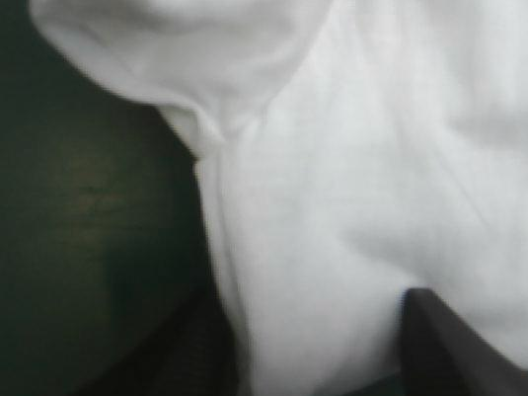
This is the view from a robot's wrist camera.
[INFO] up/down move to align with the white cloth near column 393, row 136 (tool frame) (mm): up 46
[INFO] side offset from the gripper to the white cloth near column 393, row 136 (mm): right 17
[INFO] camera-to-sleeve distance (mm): 86
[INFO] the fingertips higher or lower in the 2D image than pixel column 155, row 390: higher
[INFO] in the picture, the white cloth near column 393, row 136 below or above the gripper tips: above
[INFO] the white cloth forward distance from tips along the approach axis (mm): 5
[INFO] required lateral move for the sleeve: left
